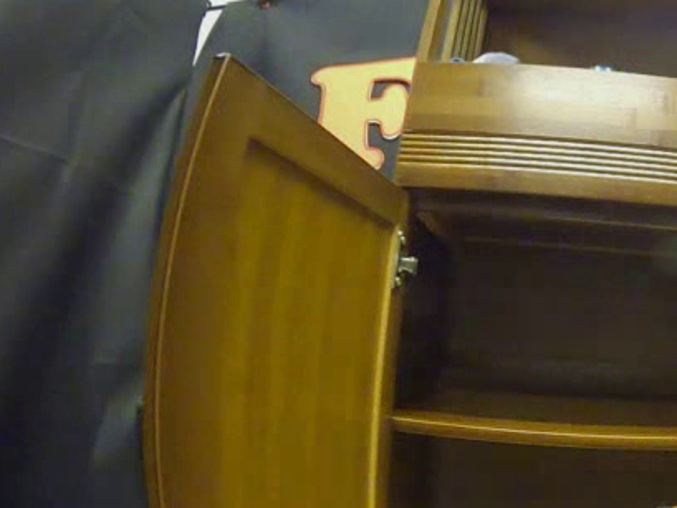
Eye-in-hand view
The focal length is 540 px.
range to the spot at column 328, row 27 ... 47.8 inches.
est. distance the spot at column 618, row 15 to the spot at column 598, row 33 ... 2.4 inches.
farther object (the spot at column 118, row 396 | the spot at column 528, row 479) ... The spot at column 118, row 396.
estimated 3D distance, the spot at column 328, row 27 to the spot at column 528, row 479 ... 47.3 inches.
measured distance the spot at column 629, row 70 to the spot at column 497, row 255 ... 17.9 inches.
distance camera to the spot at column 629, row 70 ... 30.9 inches.
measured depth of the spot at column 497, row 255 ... 31.7 inches.
